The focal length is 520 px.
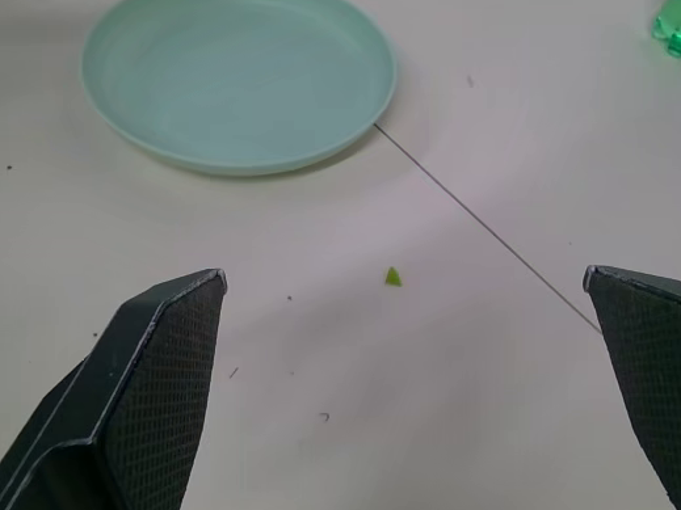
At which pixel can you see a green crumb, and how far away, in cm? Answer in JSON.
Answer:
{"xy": [391, 277], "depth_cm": 28.2}

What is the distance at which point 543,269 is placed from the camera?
302mm

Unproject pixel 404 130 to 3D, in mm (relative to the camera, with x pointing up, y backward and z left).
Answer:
(85, -352, -43)

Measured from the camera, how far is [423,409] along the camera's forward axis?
0.777ft

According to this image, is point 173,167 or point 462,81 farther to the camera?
point 462,81

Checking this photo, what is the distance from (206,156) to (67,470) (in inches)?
10.50

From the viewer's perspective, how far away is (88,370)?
65 millimetres

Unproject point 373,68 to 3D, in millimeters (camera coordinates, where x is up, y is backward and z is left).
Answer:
(133, -369, -23)

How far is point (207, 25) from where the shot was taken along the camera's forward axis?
37.9cm

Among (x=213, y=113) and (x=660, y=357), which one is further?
(x=213, y=113)

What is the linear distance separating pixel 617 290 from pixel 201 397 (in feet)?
0.25

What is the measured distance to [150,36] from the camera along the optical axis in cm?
36.0

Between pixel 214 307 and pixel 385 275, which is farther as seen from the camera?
pixel 385 275

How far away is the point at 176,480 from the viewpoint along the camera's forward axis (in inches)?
2.96

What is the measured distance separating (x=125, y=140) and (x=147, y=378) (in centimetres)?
27.3

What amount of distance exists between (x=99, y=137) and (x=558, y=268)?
0.28 m

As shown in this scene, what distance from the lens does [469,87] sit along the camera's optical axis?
1.283ft

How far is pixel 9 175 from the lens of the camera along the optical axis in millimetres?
279
